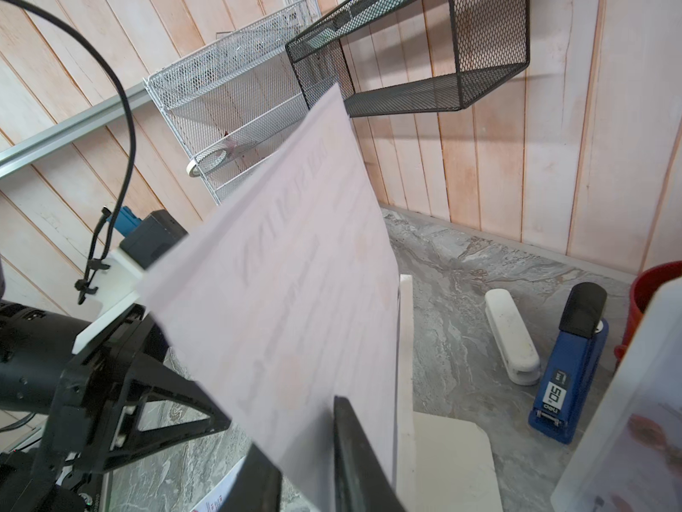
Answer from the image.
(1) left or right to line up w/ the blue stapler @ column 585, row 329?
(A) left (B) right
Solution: B
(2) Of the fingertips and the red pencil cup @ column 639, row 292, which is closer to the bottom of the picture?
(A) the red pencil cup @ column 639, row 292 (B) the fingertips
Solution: B
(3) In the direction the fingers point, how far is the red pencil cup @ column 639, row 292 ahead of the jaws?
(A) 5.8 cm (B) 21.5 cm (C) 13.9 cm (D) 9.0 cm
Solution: C
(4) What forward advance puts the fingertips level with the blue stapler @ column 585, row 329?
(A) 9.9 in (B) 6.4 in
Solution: B
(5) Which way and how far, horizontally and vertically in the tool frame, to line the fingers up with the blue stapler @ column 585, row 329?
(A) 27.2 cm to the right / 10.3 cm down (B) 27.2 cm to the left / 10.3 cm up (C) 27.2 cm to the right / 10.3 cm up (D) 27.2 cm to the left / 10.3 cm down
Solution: A
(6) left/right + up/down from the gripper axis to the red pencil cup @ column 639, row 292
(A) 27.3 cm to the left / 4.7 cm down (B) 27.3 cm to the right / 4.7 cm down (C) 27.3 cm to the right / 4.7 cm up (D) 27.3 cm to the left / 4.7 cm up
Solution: B
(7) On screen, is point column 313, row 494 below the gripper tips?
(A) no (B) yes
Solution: B
